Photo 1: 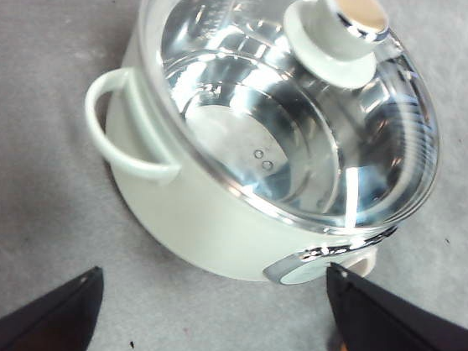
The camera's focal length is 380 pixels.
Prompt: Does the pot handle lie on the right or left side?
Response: left

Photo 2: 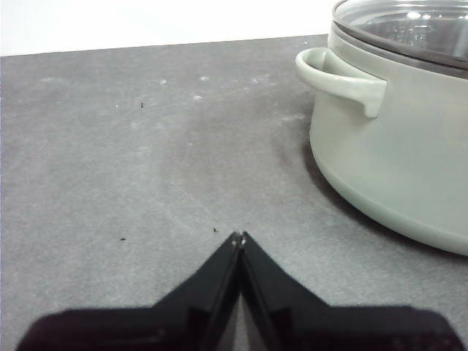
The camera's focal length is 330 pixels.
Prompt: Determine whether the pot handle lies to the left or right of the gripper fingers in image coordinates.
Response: right

